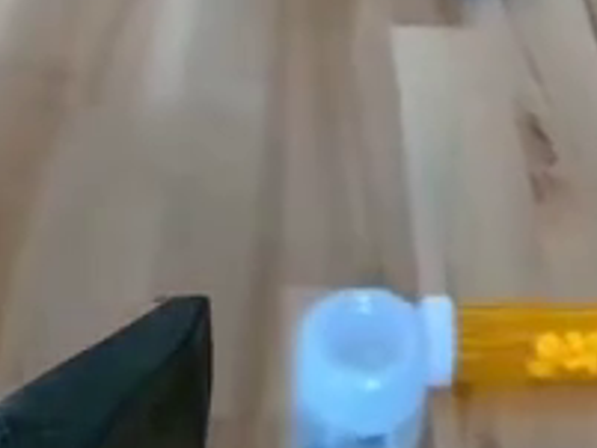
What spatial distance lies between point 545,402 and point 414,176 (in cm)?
10.1

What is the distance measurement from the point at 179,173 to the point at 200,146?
0.02 meters

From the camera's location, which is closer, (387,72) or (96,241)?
(96,241)

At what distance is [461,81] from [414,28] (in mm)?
40

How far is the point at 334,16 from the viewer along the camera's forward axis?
42.2 cm

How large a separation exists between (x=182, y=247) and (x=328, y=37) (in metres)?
0.13

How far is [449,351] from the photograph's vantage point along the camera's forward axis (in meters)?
0.28

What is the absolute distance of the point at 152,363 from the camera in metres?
0.09

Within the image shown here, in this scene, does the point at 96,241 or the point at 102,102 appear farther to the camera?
the point at 102,102

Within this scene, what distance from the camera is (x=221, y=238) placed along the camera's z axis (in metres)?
0.33

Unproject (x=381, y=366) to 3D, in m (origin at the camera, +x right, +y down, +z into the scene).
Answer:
(0.020, 0.033, 0.228)

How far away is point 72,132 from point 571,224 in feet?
0.62

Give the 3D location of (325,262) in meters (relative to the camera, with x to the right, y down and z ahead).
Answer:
(0.010, 0.013, 0.327)

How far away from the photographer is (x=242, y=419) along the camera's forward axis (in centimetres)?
28.6

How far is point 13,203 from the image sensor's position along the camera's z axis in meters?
0.35

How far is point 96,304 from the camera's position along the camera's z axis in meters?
0.32

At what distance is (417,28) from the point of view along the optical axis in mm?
415

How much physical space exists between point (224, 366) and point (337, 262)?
55 millimetres

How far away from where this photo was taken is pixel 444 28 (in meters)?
0.41

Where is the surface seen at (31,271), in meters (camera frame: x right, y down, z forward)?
(-0.087, 0.015, 0.325)
